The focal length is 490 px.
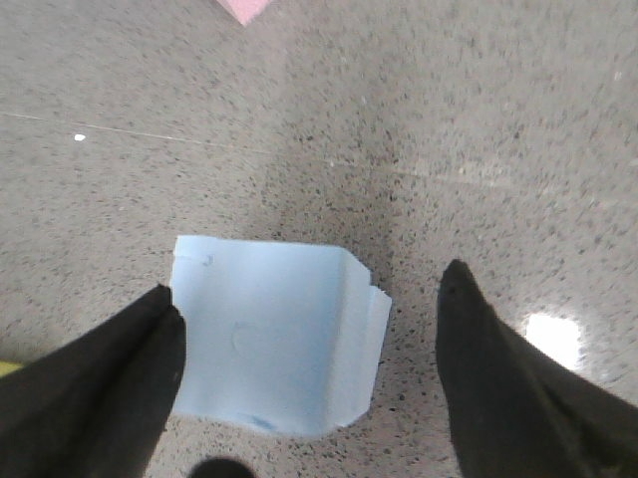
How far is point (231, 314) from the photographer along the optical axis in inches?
6.29

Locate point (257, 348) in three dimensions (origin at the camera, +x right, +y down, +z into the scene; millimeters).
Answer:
(-20, 42, 155)

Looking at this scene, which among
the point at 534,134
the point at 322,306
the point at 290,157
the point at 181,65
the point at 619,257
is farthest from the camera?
the point at 181,65

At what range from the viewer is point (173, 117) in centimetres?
32.9

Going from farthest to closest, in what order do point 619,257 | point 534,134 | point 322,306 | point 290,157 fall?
point 290,157 > point 534,134 > point 619,257 > point 322,306

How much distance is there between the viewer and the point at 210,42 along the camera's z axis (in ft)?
1.10

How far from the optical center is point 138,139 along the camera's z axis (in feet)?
1.09

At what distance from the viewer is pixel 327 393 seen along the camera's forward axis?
14.7 centimetres

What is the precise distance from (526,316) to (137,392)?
211 millimetres

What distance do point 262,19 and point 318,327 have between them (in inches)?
9.66

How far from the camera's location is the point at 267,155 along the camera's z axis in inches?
12.02

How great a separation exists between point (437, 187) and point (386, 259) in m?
0.05

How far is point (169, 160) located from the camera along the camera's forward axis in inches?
12.67

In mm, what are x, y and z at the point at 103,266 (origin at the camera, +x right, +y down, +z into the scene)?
(-139, 32, 315)

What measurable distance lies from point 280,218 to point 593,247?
16.8 cm

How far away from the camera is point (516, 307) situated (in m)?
0.25

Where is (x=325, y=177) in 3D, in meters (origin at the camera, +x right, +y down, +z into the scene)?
(0.003, -0.024, 0.292)

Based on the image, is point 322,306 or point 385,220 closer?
point 322,306

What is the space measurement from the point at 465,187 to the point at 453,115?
0.04 meters

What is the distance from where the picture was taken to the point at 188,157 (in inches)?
12.55

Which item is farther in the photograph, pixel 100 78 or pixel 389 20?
pixel 100 78

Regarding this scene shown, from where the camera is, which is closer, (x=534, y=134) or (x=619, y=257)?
(x=619, y=257)

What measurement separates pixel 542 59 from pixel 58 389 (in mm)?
286
